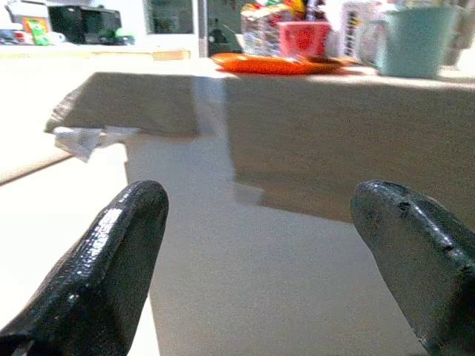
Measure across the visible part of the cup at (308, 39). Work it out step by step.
Physical size: about 10.0 cm
Opposite edges: (280, 39), (325, 39)
Size in pixels = 325 - 280 = 45 px
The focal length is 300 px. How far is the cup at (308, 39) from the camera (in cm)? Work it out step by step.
Depth = focal length * physical size / size in pixels = 300 * 10.0 / 45 = 66.7 cm
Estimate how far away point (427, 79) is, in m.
0.361
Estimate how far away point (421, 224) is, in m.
0.071
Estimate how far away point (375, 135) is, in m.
0.356
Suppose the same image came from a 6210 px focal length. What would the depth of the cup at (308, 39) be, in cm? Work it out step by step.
Depth = focal length * physical size / size in pixels = 6210 * 10.0 / 45 = 1380.0 cm
